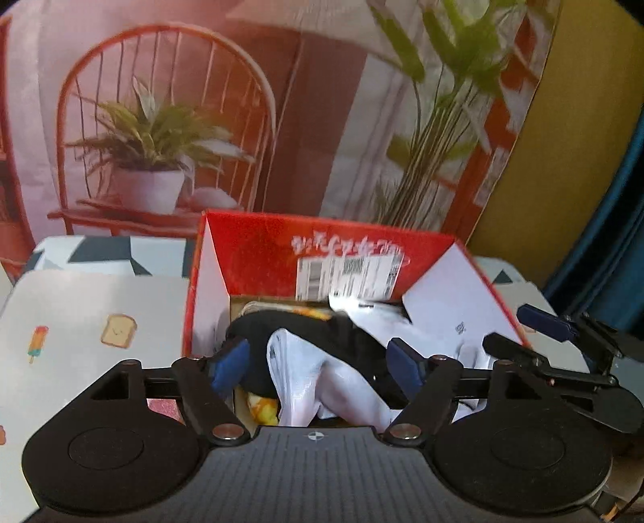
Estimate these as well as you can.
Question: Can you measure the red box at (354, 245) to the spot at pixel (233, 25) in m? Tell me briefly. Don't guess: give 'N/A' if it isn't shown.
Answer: About 0.361m, straight-line.

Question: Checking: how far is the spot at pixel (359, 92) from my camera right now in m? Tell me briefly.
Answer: 0.428m, roughly.

